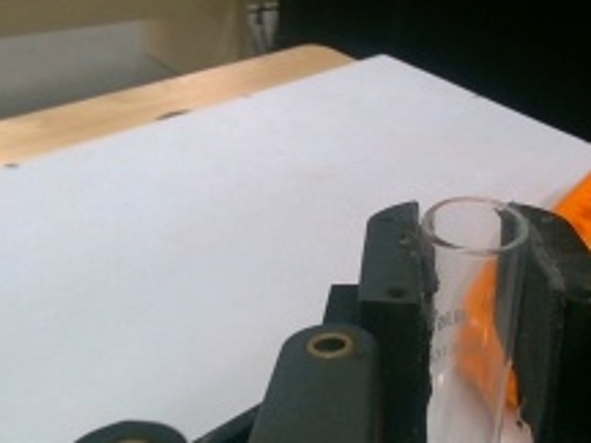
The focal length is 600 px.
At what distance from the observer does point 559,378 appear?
7.6 centimetres

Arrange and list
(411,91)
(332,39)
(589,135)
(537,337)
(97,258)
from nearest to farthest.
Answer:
(537,337), (97,258), (411,91), (589,135), (332,39)

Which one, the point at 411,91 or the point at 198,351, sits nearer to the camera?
the point at 198,351

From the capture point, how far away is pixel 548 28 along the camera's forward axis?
3.665ft

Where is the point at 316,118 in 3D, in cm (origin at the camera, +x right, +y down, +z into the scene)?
(2.0, -8.9, 52.5)

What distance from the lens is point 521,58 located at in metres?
1.186

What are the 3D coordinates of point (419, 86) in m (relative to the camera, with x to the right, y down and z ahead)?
(0.128, -0.138, 0.598)

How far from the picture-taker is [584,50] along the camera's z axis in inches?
42.01

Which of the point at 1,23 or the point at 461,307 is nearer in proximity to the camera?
the point at 461,307

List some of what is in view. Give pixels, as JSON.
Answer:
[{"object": "clear glass tube", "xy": [466, 326]}]

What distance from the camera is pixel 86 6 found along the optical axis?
5.407 ft

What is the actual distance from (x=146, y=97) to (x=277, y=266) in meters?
0.283

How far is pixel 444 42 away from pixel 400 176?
39.30 inches

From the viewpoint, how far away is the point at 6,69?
2116mm

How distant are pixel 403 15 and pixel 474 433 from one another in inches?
56.72

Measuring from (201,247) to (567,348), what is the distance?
0.311 meters

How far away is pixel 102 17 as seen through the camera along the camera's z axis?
1.688 m

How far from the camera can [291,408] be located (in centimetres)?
6.2
